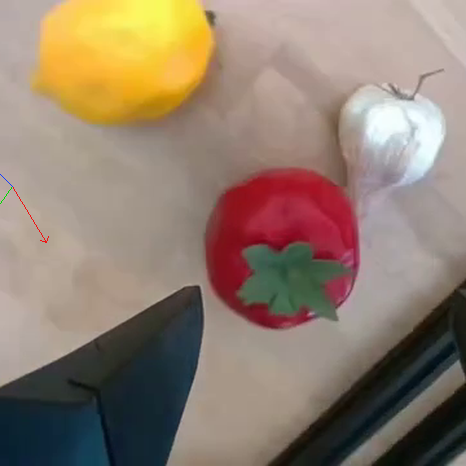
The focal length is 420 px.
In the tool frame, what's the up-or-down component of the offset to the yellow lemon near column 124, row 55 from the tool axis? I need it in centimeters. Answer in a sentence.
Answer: The up/down offset of the yellow lemon near column 124, row 55 from the tool axis, in the tool frame, is 6.3 centimetres up.
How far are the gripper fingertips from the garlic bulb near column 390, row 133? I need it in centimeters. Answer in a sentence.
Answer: The garlic bulb near column 390, row 133 lies roughly 8.2 centimetres from the fingertips.
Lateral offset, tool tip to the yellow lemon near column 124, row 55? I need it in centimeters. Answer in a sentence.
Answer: The off-center distance of the yellow lemon near column 124, row 55 from the gripper centerline is 6.7 centimetres left.
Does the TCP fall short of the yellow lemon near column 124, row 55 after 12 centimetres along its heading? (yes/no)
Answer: no
